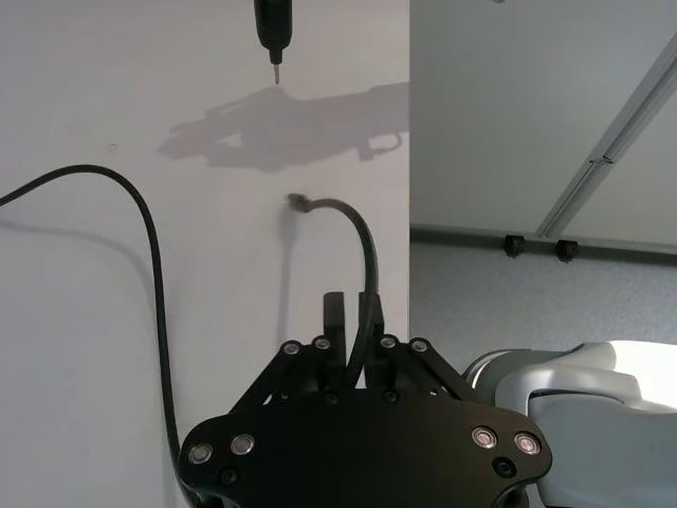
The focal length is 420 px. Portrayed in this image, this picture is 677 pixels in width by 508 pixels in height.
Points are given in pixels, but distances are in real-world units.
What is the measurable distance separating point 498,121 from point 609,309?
634 millimetres

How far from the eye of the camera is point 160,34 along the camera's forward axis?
1.345 ft

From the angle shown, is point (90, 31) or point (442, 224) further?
point (442, 224)

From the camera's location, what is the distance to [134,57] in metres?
0.392

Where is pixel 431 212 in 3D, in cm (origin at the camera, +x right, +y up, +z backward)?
(25.6, 11.9, -114.1)

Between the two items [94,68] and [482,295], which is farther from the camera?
[482,295]

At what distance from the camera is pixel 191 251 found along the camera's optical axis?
287 mm

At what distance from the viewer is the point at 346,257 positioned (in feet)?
0.923

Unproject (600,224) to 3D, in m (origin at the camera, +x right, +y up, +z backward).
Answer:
(0.696, 0.082, -1.093)

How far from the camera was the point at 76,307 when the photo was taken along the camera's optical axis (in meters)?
0.270

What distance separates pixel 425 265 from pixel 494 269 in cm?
19.5

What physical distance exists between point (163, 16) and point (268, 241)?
0.991ft

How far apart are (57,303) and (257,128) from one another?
0.196m

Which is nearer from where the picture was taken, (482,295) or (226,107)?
(226,107)

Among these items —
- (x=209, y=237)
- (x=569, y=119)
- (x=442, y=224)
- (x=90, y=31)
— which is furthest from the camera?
(x=442, y=224)

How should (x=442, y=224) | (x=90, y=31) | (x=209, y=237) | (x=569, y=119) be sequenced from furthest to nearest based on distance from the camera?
(x=442, y=224) > (x=569, y=119) > (x=90, y=31) > (x=209, y=237)

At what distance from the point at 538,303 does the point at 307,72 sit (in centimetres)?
98.6

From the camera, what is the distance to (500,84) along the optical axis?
31.56 inches

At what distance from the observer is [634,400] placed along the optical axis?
0.580m

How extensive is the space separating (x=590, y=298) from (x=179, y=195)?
1.168 metres

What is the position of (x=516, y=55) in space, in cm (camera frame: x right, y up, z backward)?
(32.6, 36.4, -75.1)

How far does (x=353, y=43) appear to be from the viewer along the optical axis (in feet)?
1.351

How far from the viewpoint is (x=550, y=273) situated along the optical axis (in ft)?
3.851
